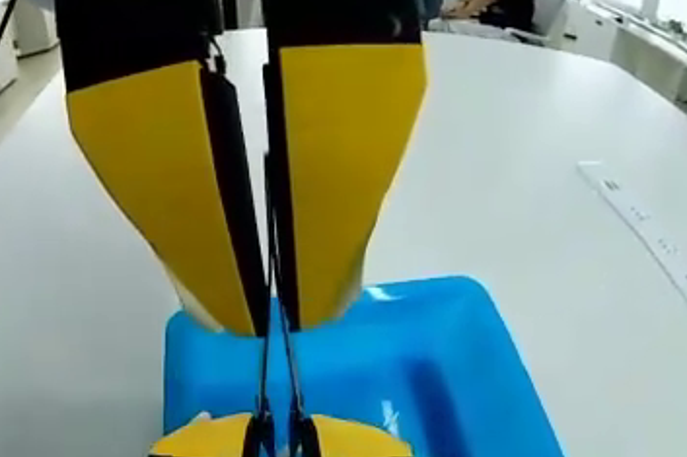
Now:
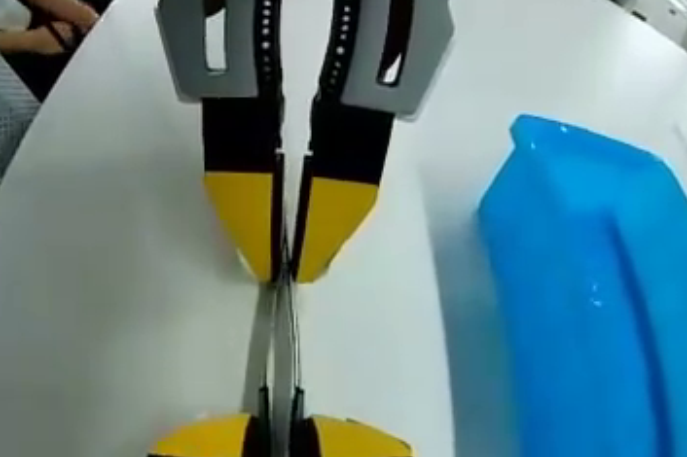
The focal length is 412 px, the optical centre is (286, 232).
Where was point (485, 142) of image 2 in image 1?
hidden
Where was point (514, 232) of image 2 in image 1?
hidden
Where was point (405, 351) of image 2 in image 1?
out of view
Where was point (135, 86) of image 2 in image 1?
out of view
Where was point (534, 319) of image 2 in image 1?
out of view
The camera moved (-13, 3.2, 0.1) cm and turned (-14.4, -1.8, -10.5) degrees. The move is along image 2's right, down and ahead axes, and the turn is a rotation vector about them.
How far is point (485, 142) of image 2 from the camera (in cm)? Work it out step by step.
Match in image 1: hidden, so can't triangulate
Estimated depth ≈ 21.1 cm
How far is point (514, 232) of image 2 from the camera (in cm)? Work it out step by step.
Match in image 1: hidden, so can't triangulate
Estimated depth ≈ 14.9 cm
